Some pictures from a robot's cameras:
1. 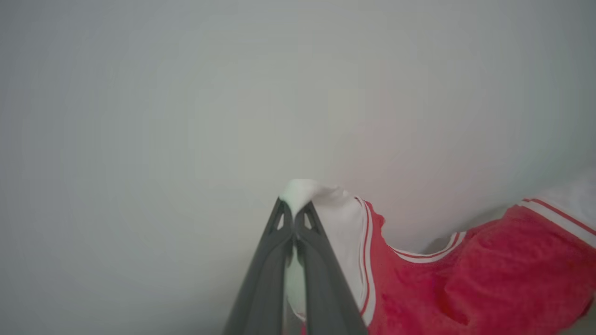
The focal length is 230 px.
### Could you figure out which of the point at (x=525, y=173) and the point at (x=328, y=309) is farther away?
point at (x=525, y=173)

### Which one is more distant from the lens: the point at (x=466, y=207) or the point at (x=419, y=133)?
point at (x=419, y=133)

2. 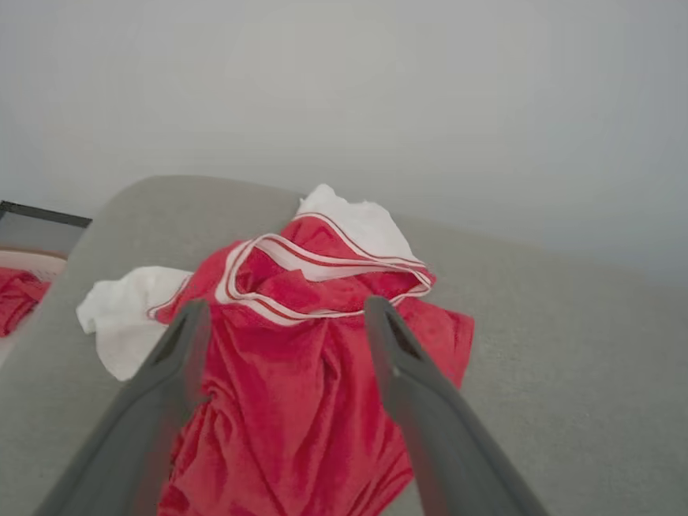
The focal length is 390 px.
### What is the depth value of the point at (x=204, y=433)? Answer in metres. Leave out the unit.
0.219

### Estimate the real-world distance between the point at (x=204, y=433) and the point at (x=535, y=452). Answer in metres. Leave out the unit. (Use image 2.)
0.243

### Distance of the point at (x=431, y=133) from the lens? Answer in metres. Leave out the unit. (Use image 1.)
0.277

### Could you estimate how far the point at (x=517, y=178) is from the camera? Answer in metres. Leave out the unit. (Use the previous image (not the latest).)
0.231

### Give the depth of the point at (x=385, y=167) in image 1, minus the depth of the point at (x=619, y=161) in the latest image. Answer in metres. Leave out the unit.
-0.296

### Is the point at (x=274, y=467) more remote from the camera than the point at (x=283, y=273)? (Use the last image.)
no

